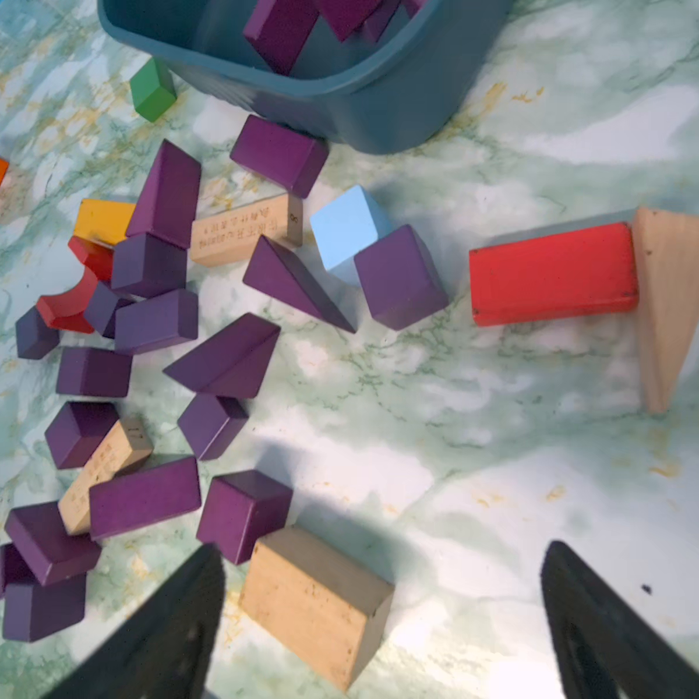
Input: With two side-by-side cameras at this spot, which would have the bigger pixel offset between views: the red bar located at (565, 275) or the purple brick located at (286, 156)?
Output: the red bar
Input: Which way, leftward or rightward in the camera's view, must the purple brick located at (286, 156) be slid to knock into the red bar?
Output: rightward
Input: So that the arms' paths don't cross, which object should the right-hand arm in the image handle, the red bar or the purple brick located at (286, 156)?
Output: the red bar
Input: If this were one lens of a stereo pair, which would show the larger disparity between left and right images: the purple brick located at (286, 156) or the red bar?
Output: the red bar
